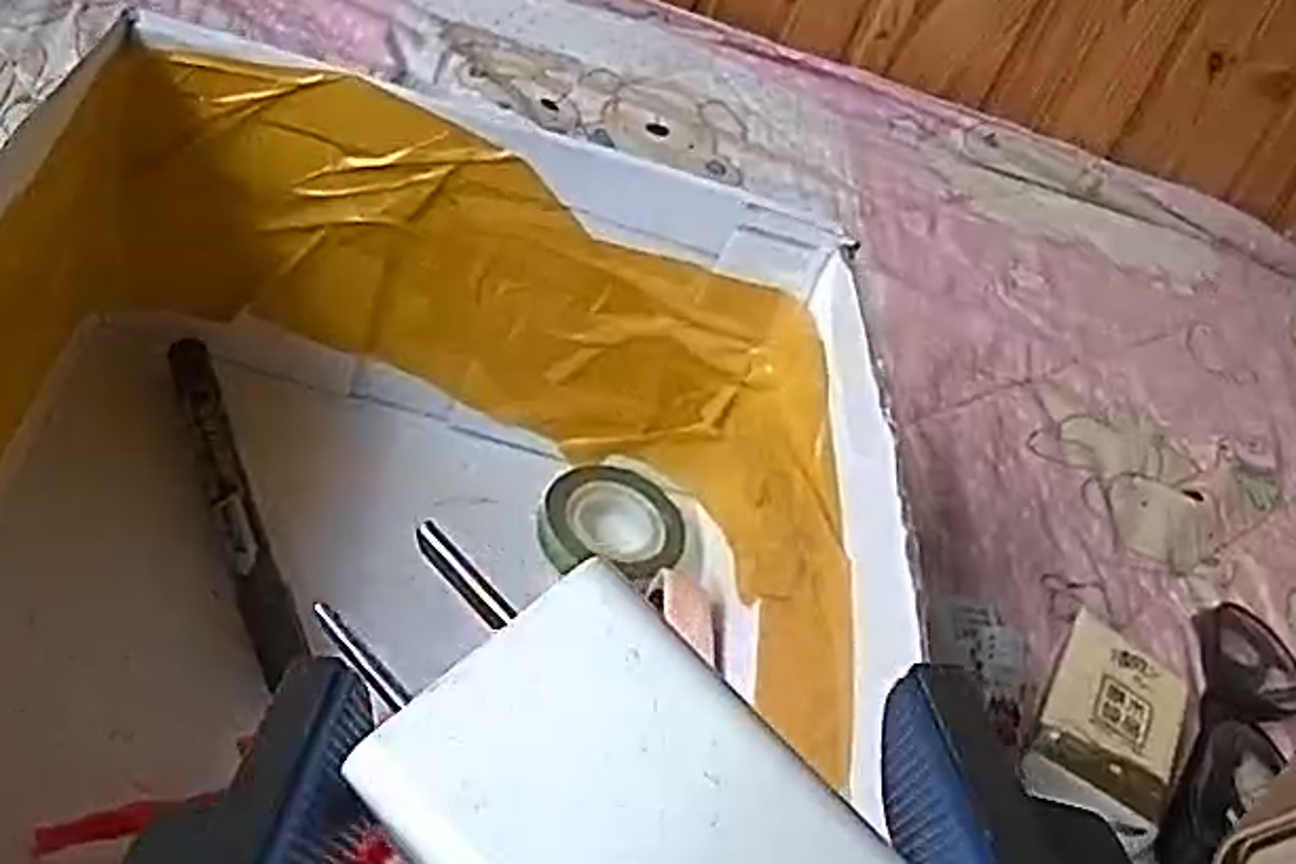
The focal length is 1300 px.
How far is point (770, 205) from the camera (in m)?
0.38
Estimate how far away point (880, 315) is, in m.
0.58
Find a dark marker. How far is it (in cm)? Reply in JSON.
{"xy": [235, 508], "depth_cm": 36.7}
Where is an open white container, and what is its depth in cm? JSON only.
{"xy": [872, 444], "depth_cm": 31.5}
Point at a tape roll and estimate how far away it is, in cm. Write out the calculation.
Location: (614, 514)
Edges: (540, 508), (692, 535)
Span in the image = sqrt((692 - 540)^2 + (535 - 508)^2) = 154 px
Physical span ≈ 5.1 cm
Distance from the camera = focal length * physical span / span in the image = 1300 * 5.1 / 154 = 43.1 cm
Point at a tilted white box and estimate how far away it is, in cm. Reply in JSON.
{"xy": [626, 846], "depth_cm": 9.9}
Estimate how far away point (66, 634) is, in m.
0.33
